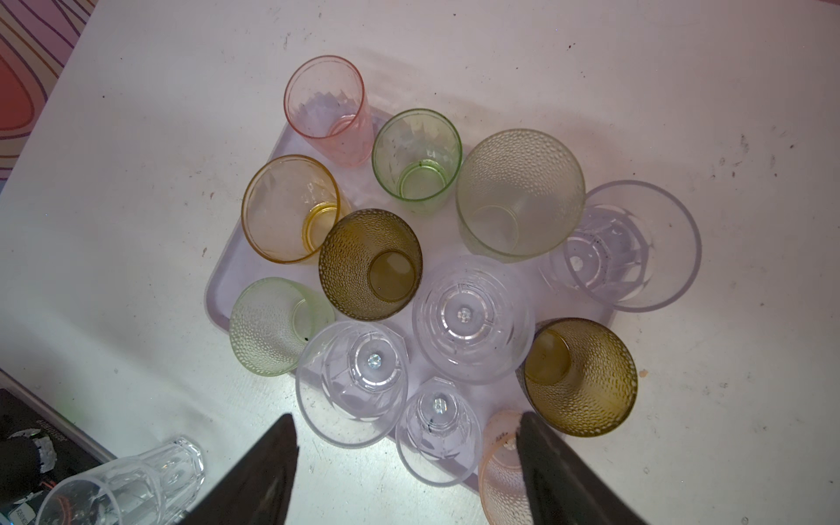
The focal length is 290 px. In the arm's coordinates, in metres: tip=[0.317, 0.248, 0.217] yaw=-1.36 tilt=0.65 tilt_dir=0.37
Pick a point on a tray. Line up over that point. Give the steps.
Tray: pixel (240, 267)
Spot straight below the gripper: (432, 354)
Offset right in the image ≈ -0.217 m
Offset up in the image ≈ 0.086 m
Image right, in the arm's axes = (cos(yaw), sin(yaw)) = (cos(-1.36), sin(-1.36)) = (0.209, -0.978)
Image up, in the arm's axes = (-sin(yaw), cos(yaw)) = (0.978, 0.209)
Move = offset right * image right + offset up * image up = -0.217 * (0.209, -0.978) + 0.086 * (0.978, 0.209) = (0.039, 0.230) m
Goal = tip + move = (0.317, 0.248) + (0.039, 0.230) = (0.356, 0.478) m
Distance to move = sqrt(0.039^2 + 0.230^2) = 0.233 m
Lined up before moving (within 0.02 m)? 0.233 >= 0.02, so no
